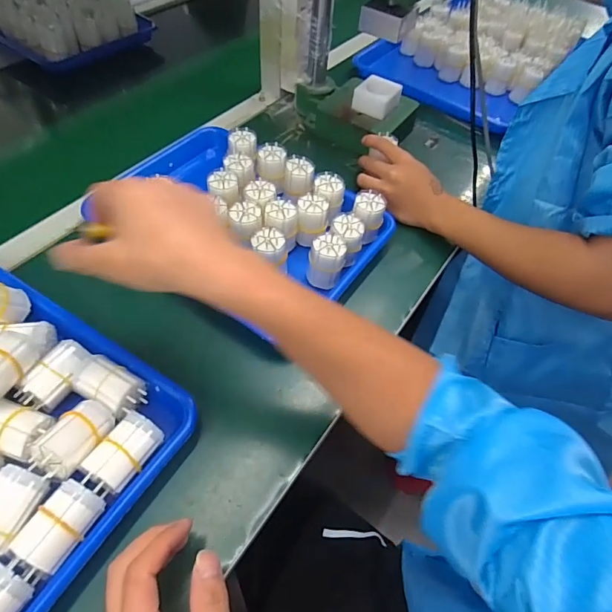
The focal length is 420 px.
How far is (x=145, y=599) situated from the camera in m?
0.260

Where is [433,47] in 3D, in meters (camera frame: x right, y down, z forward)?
(0.248, -0.502, 0.818)

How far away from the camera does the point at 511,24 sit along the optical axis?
87.0cm

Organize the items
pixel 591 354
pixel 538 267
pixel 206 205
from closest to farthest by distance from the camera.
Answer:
pixel 206 205 < pixel 538 267 < pixel 591 354

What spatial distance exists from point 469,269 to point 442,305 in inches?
2.81

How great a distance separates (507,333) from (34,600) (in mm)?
576

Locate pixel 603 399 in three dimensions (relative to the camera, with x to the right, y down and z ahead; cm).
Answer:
(41.4, 13.1, 58.6)

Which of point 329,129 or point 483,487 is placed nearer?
point 483,487

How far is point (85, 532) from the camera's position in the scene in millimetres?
318

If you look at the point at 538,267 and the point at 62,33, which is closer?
the point at 538,267

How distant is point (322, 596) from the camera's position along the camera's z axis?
1.492 feet

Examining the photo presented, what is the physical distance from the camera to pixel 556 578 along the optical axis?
208mm

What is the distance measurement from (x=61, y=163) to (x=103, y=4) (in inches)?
42.37

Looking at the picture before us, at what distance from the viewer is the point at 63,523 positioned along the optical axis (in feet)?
1.003

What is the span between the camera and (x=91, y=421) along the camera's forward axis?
34.7 centimetres

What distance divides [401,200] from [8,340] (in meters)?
0.457

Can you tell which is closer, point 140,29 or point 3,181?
point 140,29

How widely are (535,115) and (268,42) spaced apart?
1.391 ft

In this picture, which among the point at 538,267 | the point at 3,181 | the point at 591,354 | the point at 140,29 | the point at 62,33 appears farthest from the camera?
the point at 3,181

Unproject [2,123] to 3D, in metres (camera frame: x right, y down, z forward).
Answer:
(-1.068, -0.642, 1.481)

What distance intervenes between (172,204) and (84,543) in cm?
25.9

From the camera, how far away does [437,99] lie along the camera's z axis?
0.841 metres

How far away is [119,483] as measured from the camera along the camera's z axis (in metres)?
0.335
